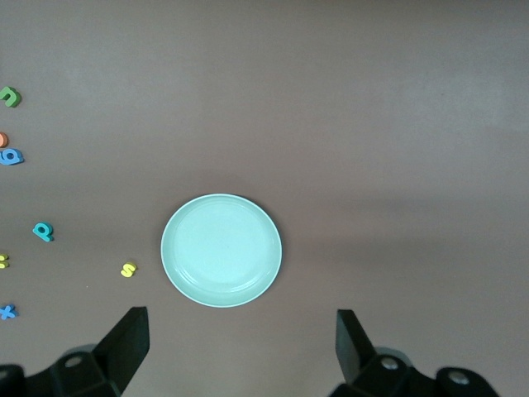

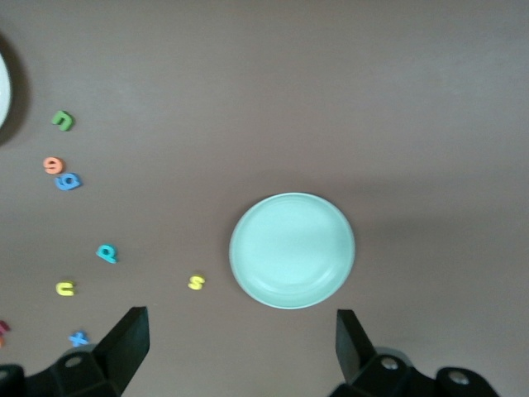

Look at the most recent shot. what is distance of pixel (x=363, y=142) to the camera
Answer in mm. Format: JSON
{"result_mm": 500}
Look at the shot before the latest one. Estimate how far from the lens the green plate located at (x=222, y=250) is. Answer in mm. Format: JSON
{"result_mm": 544}
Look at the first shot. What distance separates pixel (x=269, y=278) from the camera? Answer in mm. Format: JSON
{"result_mm": 536}
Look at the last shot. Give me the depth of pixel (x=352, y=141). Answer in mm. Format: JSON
{"result_mm": 499}
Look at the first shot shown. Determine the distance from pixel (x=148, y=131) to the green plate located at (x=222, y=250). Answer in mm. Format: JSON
{"result_mm": 226}
